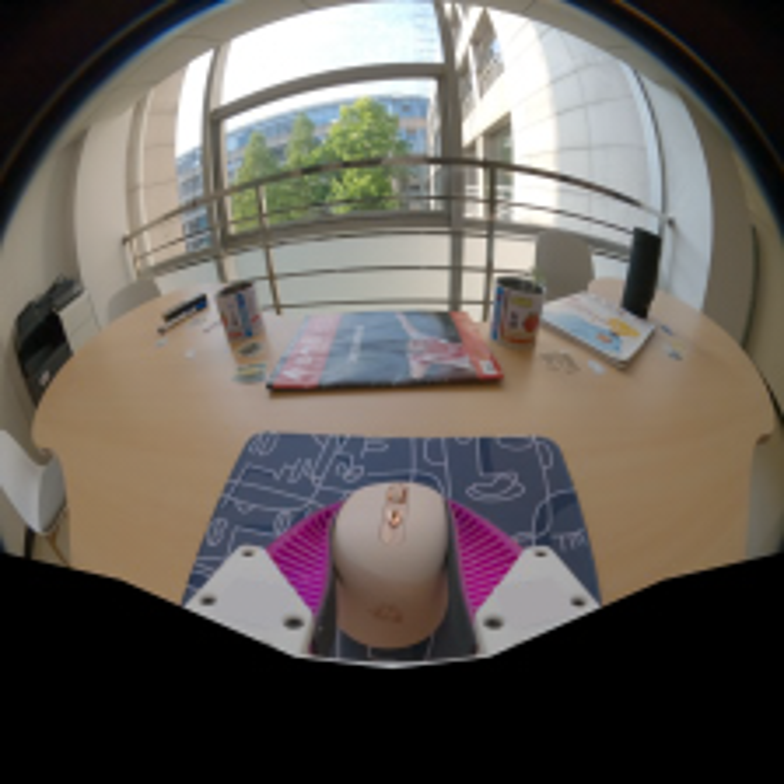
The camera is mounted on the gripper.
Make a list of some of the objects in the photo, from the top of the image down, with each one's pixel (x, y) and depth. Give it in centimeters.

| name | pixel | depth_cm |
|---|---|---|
| white chair | [561, 257] | 114.5 |
| cylindrical can | [519, 299] | 37.0 |
| cylindrical can | [236, 306] | 43.3 |
| white book | [589, 320] | 46.7 |
| dark blue mouse pad | [523, 484] | 23.0 |

